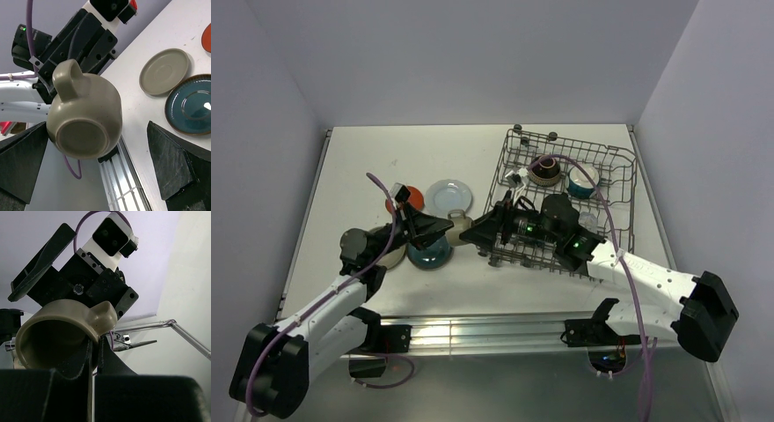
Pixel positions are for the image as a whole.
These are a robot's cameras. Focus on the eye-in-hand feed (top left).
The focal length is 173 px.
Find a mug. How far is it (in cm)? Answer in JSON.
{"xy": [84, 116], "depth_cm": 11.9}
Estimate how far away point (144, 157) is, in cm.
40.8
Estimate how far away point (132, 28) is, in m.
0.662
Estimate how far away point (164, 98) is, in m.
0.440
